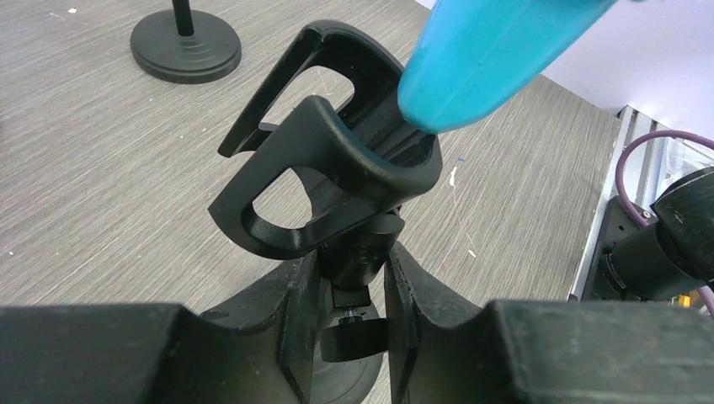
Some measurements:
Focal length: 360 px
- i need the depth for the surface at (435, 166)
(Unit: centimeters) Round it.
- around 9 cm
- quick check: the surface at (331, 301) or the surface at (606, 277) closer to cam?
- the surface at (331, 301)
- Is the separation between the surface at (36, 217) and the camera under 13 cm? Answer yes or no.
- no
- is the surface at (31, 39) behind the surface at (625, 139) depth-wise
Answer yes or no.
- no
